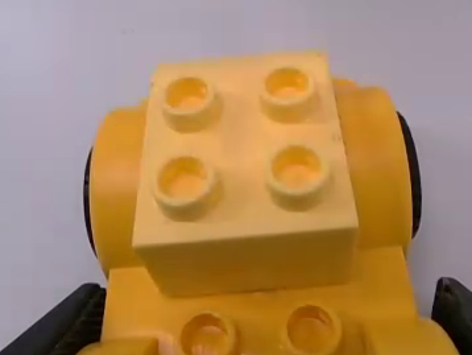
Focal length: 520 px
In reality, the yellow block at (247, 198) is 1.2 in wide.
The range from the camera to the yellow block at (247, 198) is 2.9 in.
